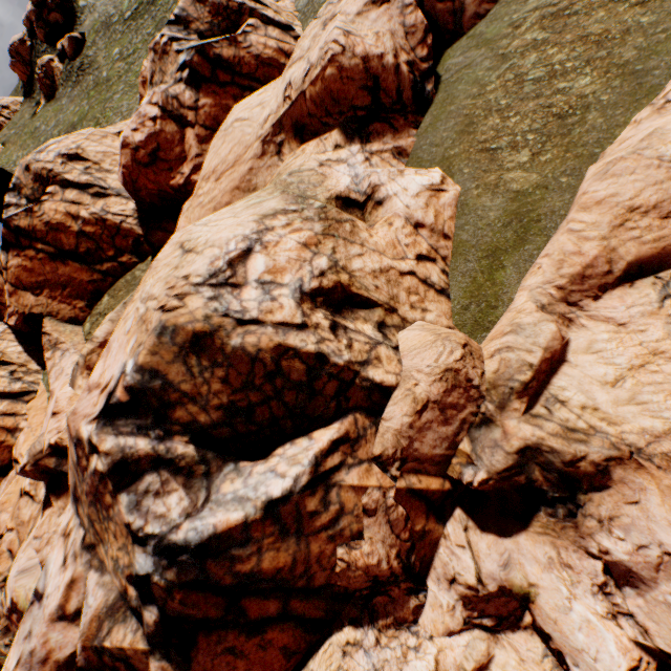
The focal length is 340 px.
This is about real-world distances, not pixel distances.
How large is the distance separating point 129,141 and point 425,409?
23728mm

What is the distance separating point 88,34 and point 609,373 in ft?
242

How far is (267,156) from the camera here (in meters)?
15.9

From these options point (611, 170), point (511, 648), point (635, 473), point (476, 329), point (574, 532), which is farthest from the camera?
point (476, 329)

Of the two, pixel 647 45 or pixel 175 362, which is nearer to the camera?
pixel 175 362

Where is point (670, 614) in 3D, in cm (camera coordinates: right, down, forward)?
(574, 479, 575)

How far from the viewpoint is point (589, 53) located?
37.1ft

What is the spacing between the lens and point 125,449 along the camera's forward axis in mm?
7559

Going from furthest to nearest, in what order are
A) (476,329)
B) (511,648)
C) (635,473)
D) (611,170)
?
1. (476,329)
2. (611,170)
3. (511,648)
4. (635,473)

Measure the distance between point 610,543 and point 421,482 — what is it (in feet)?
11.6

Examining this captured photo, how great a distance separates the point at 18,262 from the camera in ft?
79.2

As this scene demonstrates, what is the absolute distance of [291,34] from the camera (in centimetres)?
2212

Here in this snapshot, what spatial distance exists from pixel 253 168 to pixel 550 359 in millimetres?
15205

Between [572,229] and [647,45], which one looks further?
[647,45]

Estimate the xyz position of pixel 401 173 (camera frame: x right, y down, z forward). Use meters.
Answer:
(2.47, -6.11, 12.66)

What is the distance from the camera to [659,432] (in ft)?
20.0

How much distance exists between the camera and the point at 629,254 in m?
7.18

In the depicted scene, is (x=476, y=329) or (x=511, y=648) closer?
(x=511, y=648)

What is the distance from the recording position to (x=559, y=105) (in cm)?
1122

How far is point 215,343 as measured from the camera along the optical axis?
752 centimetres

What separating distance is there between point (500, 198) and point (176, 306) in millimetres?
10510

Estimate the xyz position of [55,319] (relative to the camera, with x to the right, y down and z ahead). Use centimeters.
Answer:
(-2028, -118, 2427)

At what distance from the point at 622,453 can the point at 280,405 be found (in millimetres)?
6877
